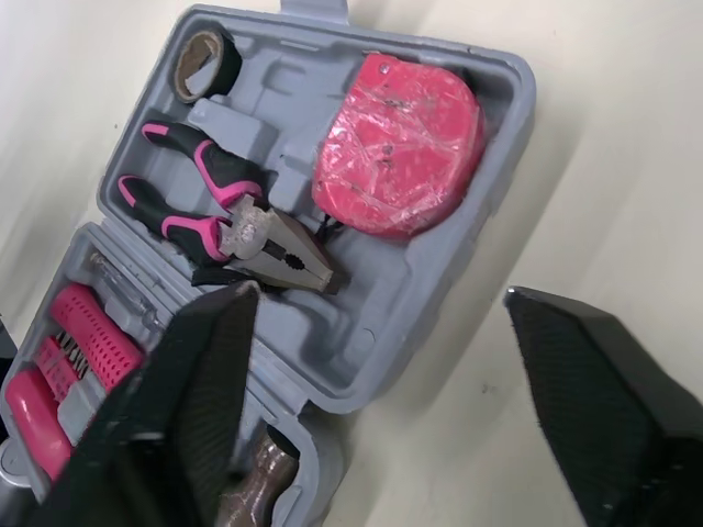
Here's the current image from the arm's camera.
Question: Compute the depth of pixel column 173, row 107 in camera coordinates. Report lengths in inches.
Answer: 8.7 in.

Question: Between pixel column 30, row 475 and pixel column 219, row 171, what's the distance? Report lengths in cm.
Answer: 18.3 cm.

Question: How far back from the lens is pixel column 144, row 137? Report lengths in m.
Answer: 0.227 m.

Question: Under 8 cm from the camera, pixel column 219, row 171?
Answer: No.

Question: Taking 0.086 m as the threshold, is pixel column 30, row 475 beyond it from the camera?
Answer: Yes.

